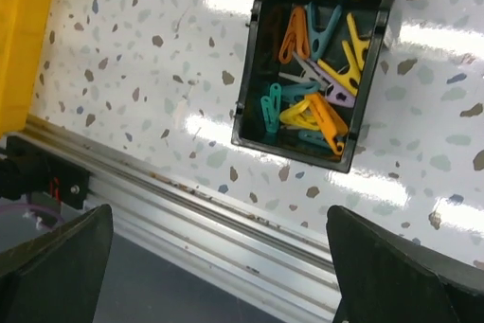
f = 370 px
Operator: Is the teal clip near x=319, y=38 located left or right of the gripper in the camera view?
Robot: right
Operator: Should the robot shift its gripper right or left to make more space between the gripper and the yellow clip near x=357, y=41?
Robot: left
Operator: Quick one: is the gripper right or left of the blue clip near x=294, y=93 in the frame?
Robot: left
Operator: In the camera image, is the yellow clip near x=357, y=41 up or down from the blue clip near x=294, y=93?
Robot: up
Operator: Moving forward 630 mm, would the gripper's fingertips stop short of the teal clip near x=319, y=38? Write 1 for yes and 0 for no.
Robot: 0
Operator: Looking at the picture, is the blue clip near x=294, y=93 down or up from the teal clip near x=319, y=38? Just say which.
Robot: down
